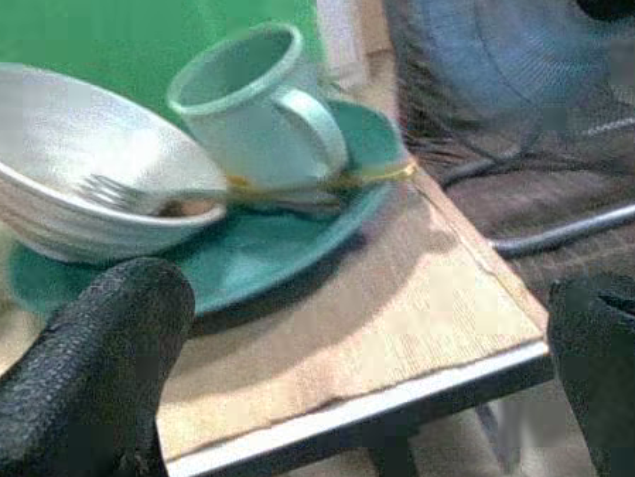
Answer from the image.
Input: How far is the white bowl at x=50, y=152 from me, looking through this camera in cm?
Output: 33.8 centimeters
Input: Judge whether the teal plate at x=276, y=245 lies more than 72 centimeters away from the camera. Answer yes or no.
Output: No
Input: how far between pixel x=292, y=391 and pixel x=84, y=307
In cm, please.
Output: 17.6 centimeters
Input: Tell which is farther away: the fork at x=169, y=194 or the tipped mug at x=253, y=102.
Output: The fork
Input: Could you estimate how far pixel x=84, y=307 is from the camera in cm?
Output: 7.6 centimeters
